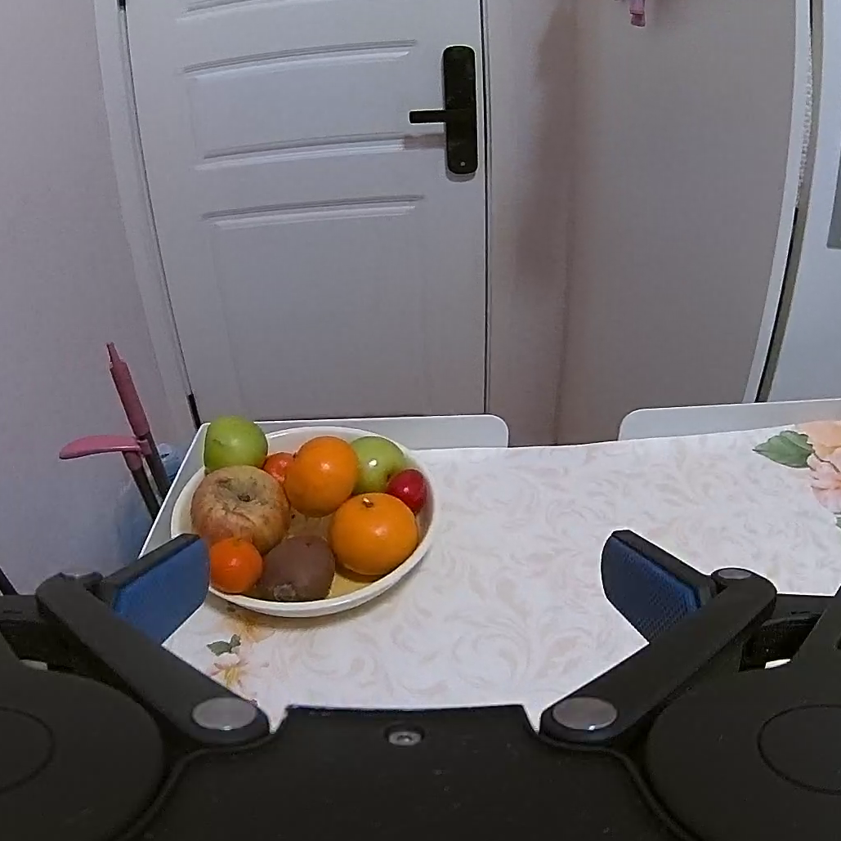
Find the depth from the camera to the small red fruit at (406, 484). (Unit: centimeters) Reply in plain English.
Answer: From the lens, the small red fruit at (406, 484) is about 44.1 cm away.
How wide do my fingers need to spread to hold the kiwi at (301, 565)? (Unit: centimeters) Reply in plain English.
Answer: The span of the kiwi at (301, 565) from edge to edge is 4.6 cm.
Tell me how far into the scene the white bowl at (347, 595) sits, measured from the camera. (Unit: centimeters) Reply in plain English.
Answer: From the viewpoint of this photo, the white bowl at (347, 595) is 36.3 cm away.
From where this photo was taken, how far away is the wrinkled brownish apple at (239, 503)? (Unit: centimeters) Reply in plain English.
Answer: The range from the camera to the wrinkled brownish apple at (239, 503) is 39.5 cm.
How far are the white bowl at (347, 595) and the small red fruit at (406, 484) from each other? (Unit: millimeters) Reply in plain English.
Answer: The distance separating the white bowl at (347, 595) and the small red fruit at (406, 484) is roughly 105 mm.
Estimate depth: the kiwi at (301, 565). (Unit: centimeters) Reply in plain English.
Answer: The kiwi at (301, 565) has a depth from the camera of 37.3 cm.
